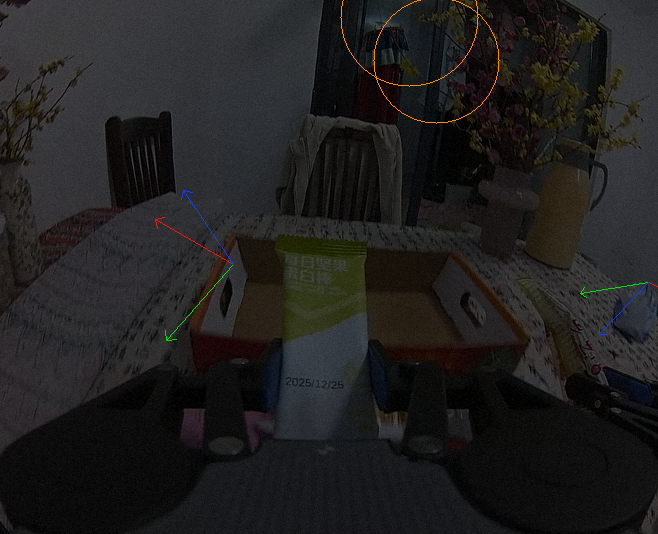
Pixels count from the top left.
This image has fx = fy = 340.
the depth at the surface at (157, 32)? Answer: 34.7 in
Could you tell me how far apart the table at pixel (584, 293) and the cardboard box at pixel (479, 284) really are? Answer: 15.9 in
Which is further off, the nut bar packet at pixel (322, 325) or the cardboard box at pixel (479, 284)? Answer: the cardboard box
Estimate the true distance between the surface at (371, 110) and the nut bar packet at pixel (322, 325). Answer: 61.1 in
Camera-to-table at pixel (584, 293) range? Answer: 23.2 in
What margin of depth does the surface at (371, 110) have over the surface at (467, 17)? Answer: 36.7 in
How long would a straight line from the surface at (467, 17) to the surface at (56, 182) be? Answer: 39.5 in
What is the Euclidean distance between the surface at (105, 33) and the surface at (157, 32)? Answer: 13.2 in
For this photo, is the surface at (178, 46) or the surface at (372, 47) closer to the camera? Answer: the surface at (178, 46)
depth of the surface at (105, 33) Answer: 24.0 in
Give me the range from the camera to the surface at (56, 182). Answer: 22.9 in
